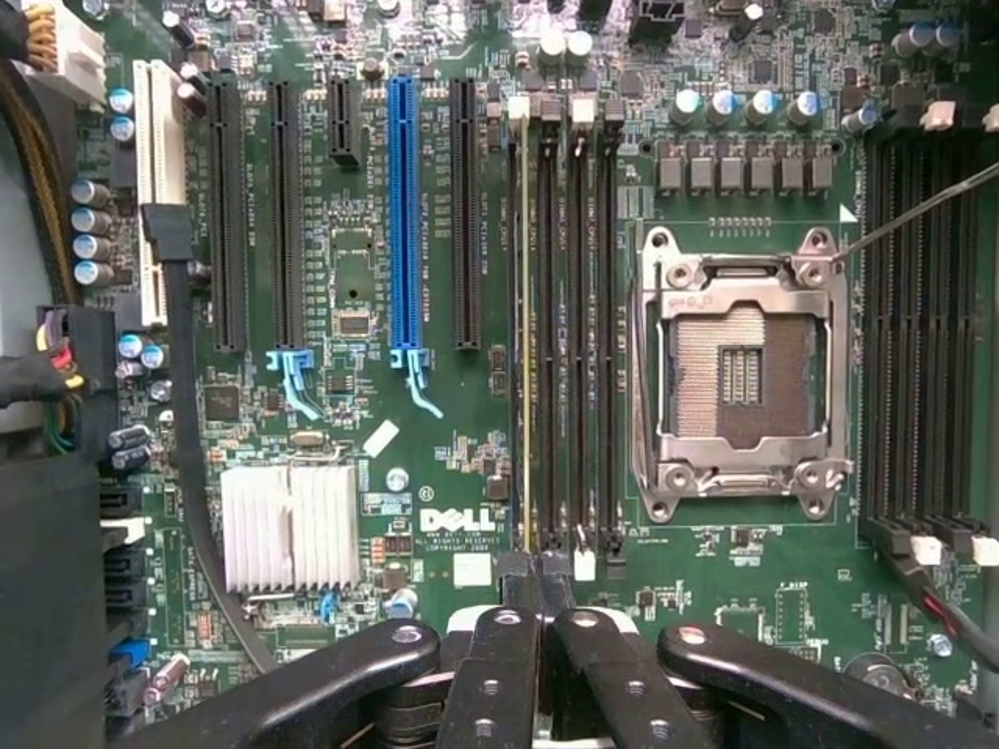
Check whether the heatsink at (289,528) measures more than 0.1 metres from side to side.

No

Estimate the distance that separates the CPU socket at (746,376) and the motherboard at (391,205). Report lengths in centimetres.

13.7 centimetres

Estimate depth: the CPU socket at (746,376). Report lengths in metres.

0.215 metres

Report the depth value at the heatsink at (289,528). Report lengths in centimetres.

21.2 centimetres

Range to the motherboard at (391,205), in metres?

0.208 metres

